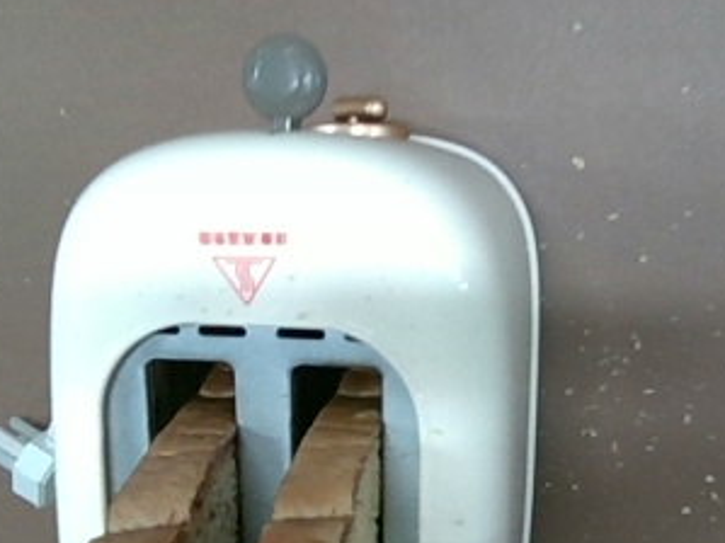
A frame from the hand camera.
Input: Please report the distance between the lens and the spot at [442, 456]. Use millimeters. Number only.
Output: 247
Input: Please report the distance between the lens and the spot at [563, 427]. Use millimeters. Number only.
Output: 400
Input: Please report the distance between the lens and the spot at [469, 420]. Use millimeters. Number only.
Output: 246
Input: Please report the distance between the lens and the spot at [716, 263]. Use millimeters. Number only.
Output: 379
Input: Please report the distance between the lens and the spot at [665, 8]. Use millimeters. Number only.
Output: 374
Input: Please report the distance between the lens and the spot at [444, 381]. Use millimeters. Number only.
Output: 245
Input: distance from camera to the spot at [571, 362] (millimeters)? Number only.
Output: 397
